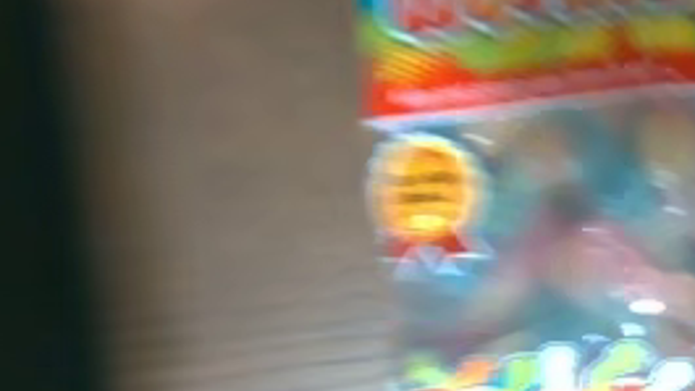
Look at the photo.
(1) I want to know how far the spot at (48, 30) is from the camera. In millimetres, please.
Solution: The spot at (48, 30) sits about 235 millimetres away.
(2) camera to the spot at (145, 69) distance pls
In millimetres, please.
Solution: The spot at (145, 69) sits about 231 millimetres away.
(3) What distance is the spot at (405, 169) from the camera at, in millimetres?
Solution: Approximately 193 millimetres.
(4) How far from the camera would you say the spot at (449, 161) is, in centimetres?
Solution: Depth: 18.8 centimetres.
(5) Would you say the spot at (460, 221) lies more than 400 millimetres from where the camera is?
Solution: No.
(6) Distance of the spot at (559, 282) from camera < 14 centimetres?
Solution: No.
